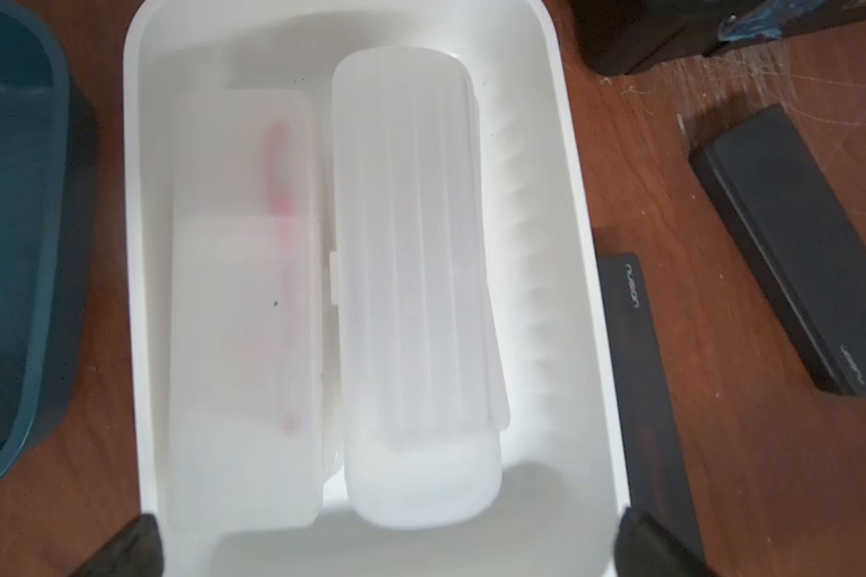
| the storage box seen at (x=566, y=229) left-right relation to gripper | right |
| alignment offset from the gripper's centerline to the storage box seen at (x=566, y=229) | 4.0 inches to the right / 1.1 inches down |
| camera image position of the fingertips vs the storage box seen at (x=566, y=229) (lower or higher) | lower |
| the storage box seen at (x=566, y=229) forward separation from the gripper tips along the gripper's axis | 7.6 inches |
